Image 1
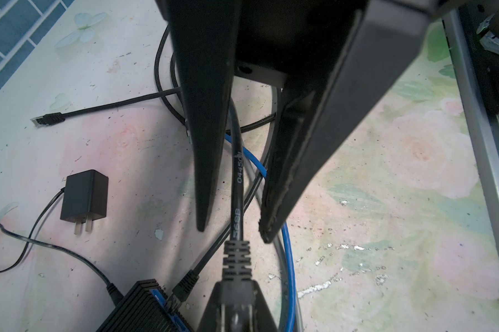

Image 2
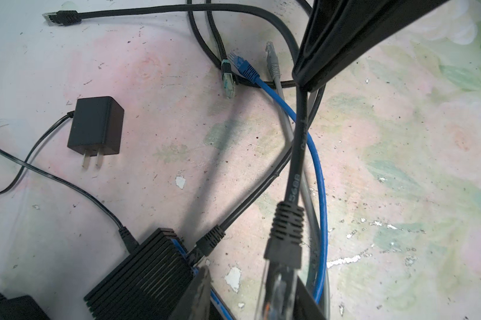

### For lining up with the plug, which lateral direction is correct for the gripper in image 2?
left

